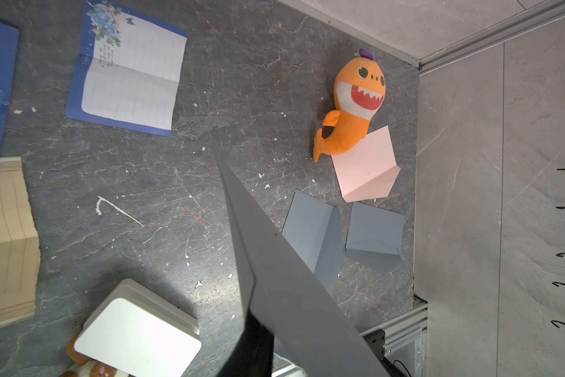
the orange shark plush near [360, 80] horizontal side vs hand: right
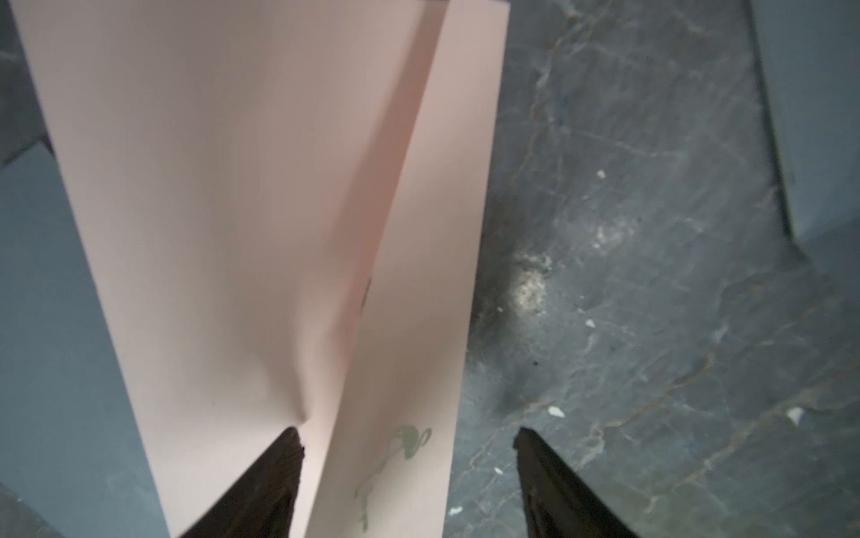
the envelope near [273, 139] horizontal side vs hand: left
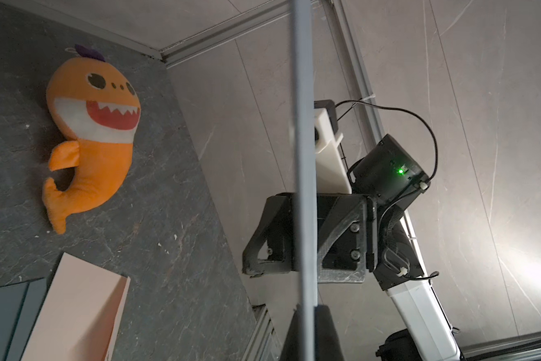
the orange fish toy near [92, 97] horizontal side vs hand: left
